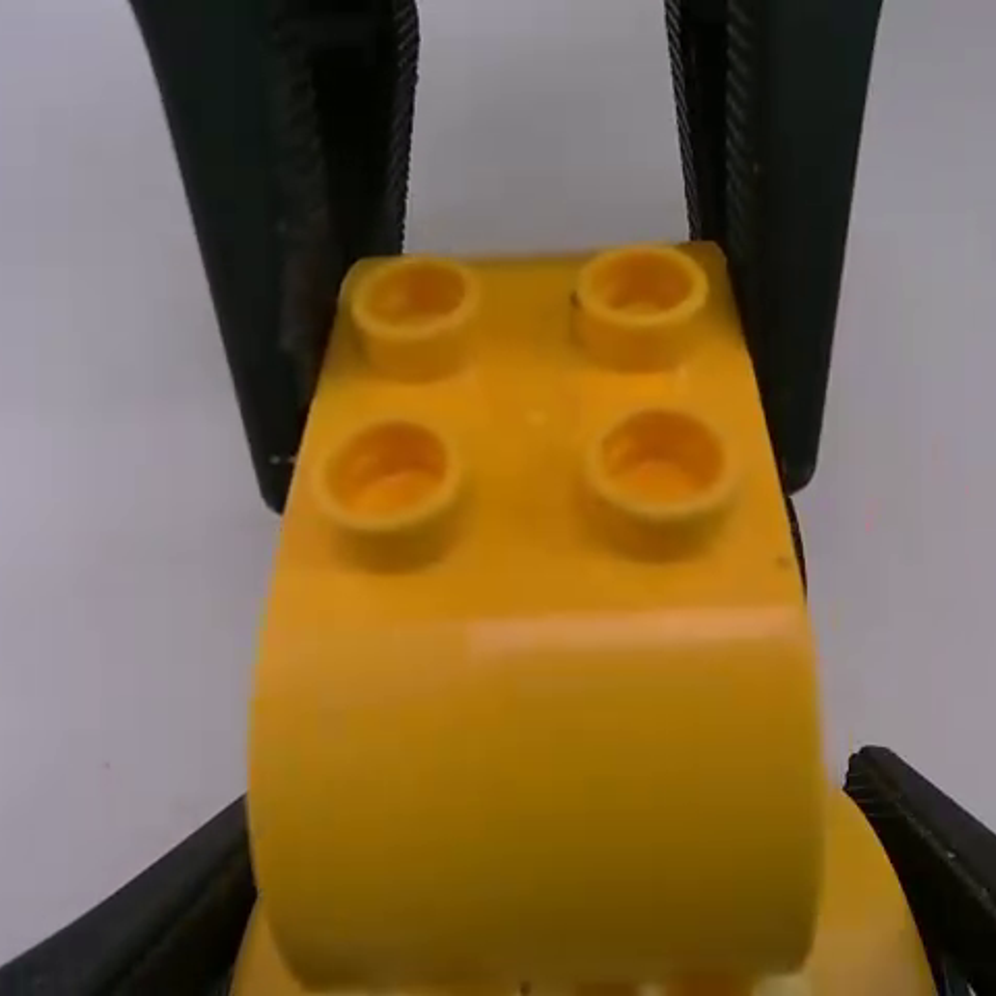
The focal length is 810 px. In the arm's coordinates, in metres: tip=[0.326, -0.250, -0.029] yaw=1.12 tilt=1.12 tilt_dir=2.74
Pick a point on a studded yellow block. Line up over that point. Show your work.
Studded yellow block: pixel (528, 602)
Where the gripper would land: (588, 799)
Error right in the picture ≈ 0.002 m
Error up in the picture ≈ -0.006 m, after correcting for the viewing angle (in raw pixels, the point is above the landing spot)
Picture right, in the arm's axes = (cos(yaw), sin(yaw)) = (cos(1.12), sin(1.12)) = (0.436, 0.900)
Picture up, in the arm's axes = (-sin(yaw), cos(yaw)) = (-0.900, 0.436)
Move = error right × picture right + error up × picture up = 0.002 × (0.436, 0.900) + (-0.006) × (-0.900, 0.436) = (0.006, -0.001) m
Goal = tip + move = (0.326, -0.250) + (0.006, -0.001) = (0.332, -0.251) m
Length of the move = √(0.006² + (-0.001)²) = 0.006 m
Already lined up (within 0.02 m)? 0.006 < 0.02, so yes
